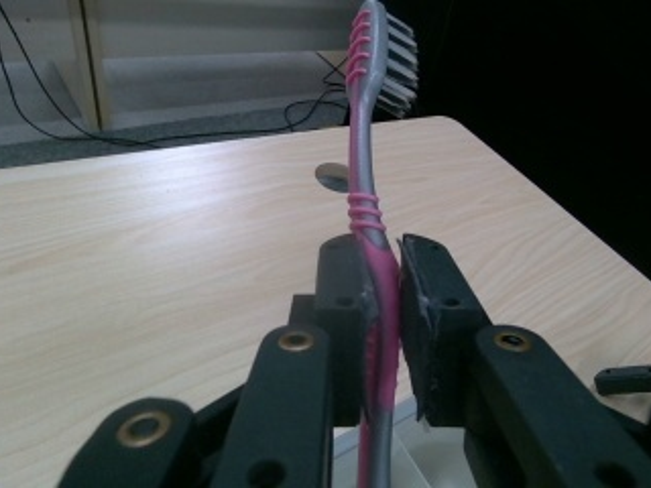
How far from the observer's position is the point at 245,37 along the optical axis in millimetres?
1501

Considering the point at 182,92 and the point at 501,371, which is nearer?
the point at 501,371

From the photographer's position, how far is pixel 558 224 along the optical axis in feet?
1.583

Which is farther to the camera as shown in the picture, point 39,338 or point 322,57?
point 322,57

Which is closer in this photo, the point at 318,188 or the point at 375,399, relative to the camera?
the point at 375,399

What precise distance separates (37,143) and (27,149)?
0.039m

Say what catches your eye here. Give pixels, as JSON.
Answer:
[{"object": "toothbrush", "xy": [367, 153]}]

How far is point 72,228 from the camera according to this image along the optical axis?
33.6cm

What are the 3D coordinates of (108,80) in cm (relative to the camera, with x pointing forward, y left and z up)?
(148.1, 71.9, 54.5)

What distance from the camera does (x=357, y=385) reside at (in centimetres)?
7.9

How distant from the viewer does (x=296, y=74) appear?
72.93 inches

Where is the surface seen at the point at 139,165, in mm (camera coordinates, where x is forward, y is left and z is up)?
(401, 167, 70)

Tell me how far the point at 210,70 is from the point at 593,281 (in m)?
1.564

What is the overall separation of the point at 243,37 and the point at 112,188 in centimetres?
130.4

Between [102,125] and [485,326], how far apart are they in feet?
5.277

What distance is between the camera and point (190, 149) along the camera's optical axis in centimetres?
43.3

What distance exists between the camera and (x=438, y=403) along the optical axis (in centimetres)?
8.0

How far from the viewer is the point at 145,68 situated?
1528 millimetres
